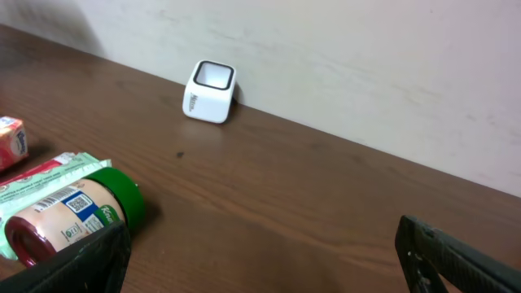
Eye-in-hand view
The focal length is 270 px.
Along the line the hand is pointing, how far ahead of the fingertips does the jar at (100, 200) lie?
about 109 millimeters
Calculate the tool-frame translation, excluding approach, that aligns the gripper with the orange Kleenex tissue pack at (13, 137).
273 millimeters to the left, 42 millimeters down
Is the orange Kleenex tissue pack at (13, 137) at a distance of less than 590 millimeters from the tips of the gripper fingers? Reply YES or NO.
YES
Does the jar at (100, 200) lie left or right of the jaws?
left
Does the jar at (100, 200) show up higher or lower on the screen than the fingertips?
higher
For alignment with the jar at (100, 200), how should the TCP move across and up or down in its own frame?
133 millimeters to the left, 63 millimeters down
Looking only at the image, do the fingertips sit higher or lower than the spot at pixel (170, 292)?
higher
